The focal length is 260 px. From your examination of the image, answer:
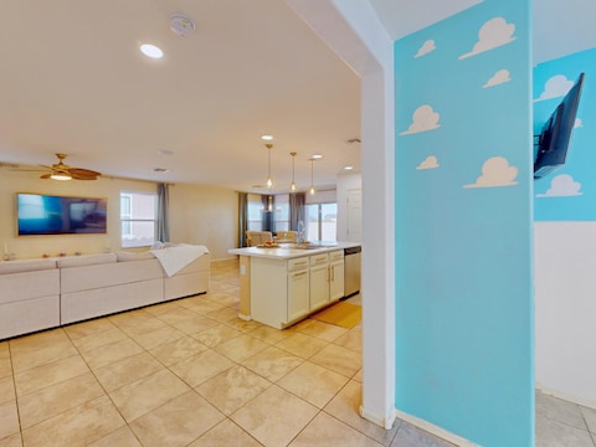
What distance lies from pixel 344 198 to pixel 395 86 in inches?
181

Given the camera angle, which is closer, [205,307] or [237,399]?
[237,399]

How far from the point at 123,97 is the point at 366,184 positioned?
226 centimetres

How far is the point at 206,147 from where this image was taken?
12.5 ft

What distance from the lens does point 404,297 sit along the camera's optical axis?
1.67 m

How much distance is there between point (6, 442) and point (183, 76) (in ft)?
8.29

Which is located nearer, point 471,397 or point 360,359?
point 471,397

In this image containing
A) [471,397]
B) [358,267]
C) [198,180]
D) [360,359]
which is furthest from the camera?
[198,180]

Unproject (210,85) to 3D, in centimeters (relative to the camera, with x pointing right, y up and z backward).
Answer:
(-72, 112, -211)

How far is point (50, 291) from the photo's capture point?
286cm

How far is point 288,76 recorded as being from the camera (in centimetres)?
202

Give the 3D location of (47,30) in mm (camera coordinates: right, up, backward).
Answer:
(-1464, 1125, -1473)

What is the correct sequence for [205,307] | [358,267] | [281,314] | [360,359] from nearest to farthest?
[360,359] → [281,314] → [205,307] → [358,267]

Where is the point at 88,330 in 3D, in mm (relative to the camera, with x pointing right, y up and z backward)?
(-2373, -1212, -2875)

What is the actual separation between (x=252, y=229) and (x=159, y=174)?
414cm

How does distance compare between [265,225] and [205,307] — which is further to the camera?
[265,225]

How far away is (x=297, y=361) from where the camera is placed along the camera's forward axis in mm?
2316

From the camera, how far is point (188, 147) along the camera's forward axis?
3.79 m

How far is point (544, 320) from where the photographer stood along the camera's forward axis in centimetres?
194

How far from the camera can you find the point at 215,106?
249 centimetres

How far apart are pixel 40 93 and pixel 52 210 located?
424 cm

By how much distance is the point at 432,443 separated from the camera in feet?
4.92

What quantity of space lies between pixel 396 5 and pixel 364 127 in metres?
0.61
